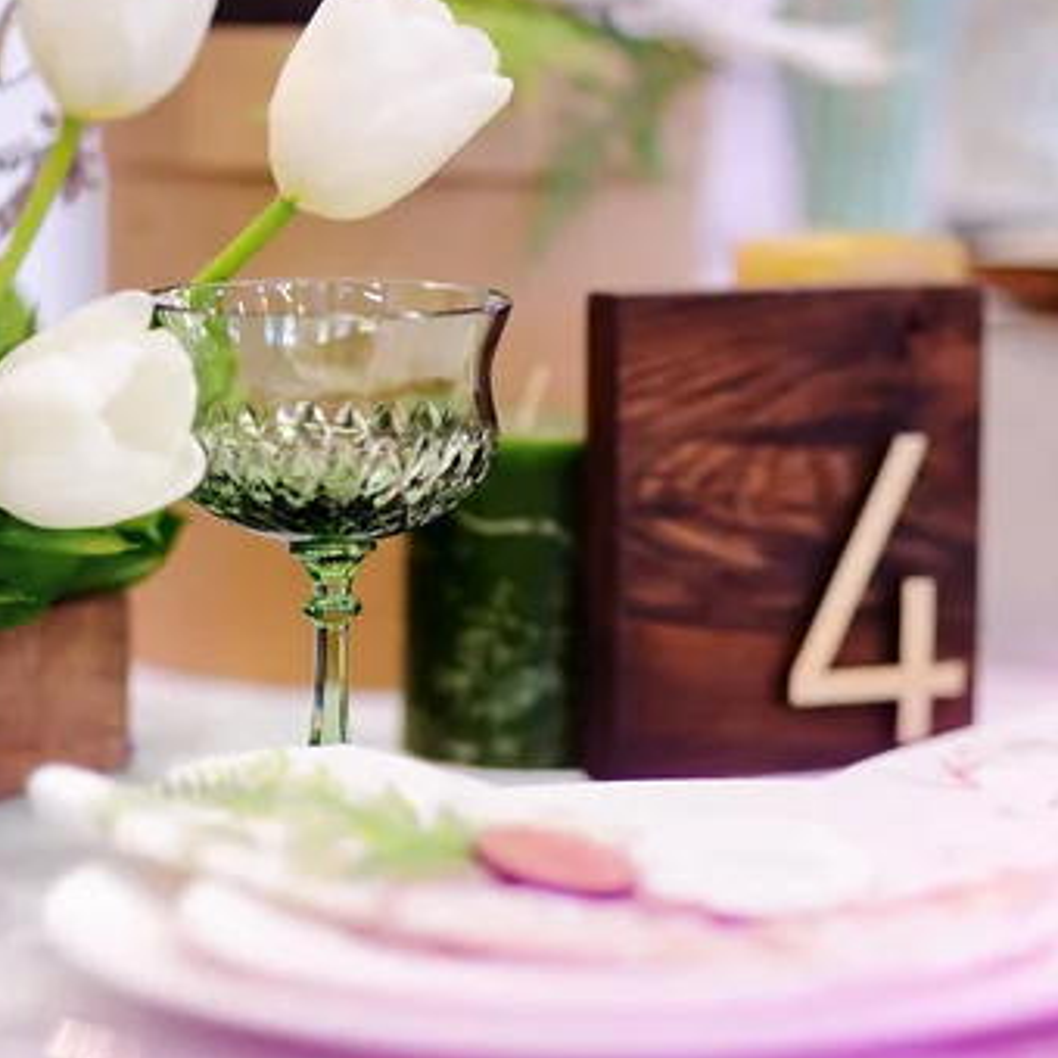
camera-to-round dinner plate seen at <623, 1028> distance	0.822 meters
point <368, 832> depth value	0.906 meters
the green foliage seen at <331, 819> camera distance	0.913 meters
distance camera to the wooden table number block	1.203 meters
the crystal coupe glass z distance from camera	1.046 meters
